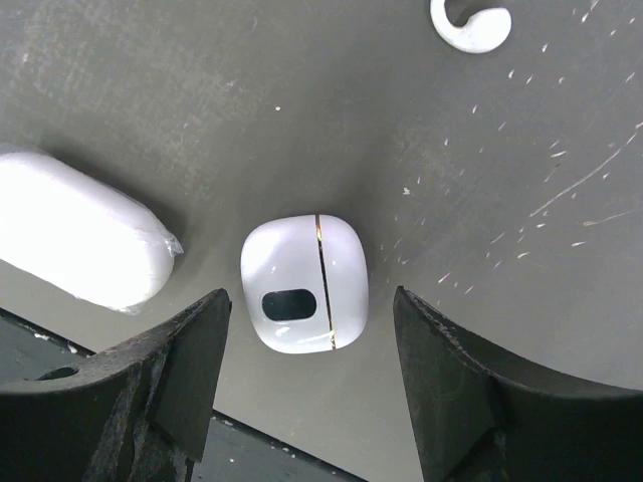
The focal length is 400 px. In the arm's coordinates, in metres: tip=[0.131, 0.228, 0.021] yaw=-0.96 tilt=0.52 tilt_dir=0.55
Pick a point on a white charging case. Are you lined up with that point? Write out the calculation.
White charging case: at (304, 278)
Where the gripper would land: (311, 297)
Error right in the picture ~ -0.003 m
Error up in the picture ~ 0.013 m
Picture right, in the arm's axes = (cos(yaw), sin(yaw)) = (cos(-0.96), sin(-0.96)) = (0.574, -0.819)
Picture up, in the arm's axes = (-sin(yaw), cos(yaw)) = (0.819, 0.574)
Move = error right * picture right + error up * picture up = -0.003 * (0.574, -0.819) + 0.013 * (0.819, 0.574) = (0.009, 0.010) m
New position = tip + move = (0.131, 0.228) + (0.009, 0.010) = (0.140, 0.238) m
Length of the move = sqrt(0.009**2 + 0.010**2) = 0.013 m
Lined up (within 0.02 m)? 0.013 < 0.02, so yes
